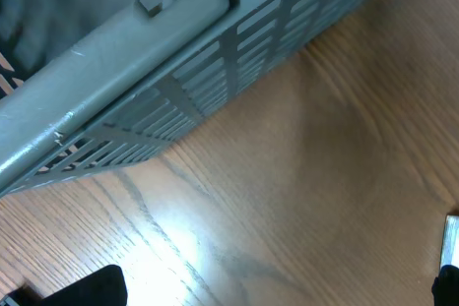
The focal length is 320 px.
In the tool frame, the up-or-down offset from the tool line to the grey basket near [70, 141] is 2.9 centimetres up.
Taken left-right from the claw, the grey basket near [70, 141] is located 7.9 centimetres to the left.
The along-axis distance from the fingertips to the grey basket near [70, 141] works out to 4.4 centimetres.
